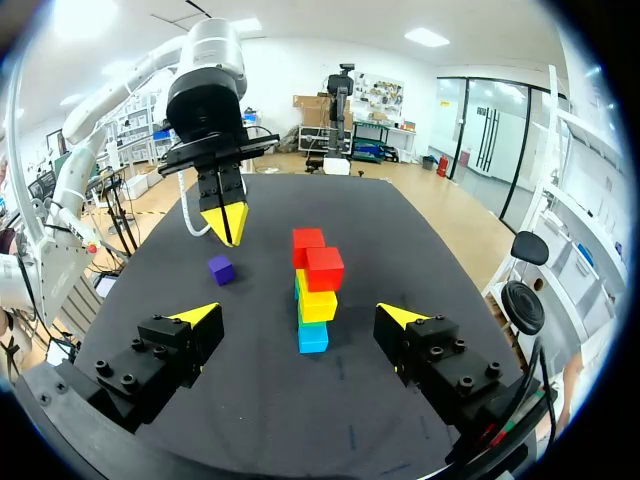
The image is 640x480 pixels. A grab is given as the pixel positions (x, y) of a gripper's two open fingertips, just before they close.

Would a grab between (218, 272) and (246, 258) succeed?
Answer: No

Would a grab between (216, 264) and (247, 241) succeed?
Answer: No

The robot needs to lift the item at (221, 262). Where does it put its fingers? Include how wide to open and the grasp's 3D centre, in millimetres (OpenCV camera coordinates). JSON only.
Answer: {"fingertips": [[207, 280], [236, 266]], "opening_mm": 53, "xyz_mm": [-132, 63, 307]}

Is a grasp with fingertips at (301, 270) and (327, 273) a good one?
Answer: No

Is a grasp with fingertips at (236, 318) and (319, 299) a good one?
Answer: No

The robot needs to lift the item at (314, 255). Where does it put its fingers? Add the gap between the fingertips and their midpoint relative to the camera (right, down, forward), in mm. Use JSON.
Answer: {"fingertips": [[281, 265], [349, 277]], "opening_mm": 72, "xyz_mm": [8, 40, 215]}

